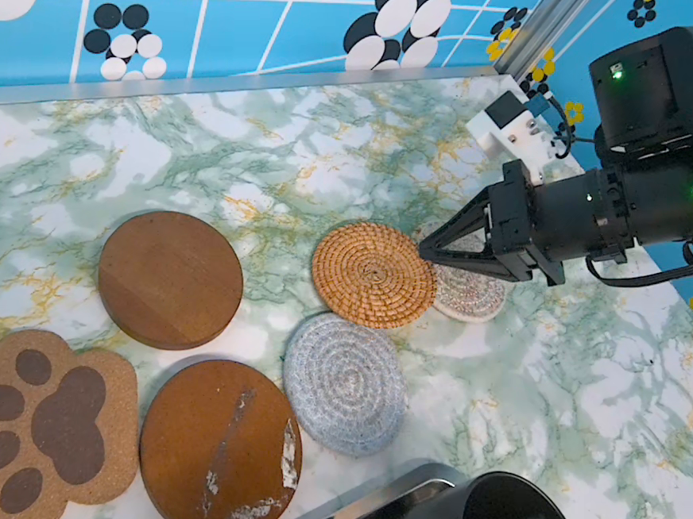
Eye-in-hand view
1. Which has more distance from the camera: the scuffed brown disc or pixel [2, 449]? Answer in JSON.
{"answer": "scuffed brown disc"}
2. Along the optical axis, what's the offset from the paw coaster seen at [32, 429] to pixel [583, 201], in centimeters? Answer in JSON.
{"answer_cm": 10.5}
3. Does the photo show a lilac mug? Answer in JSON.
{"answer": false}
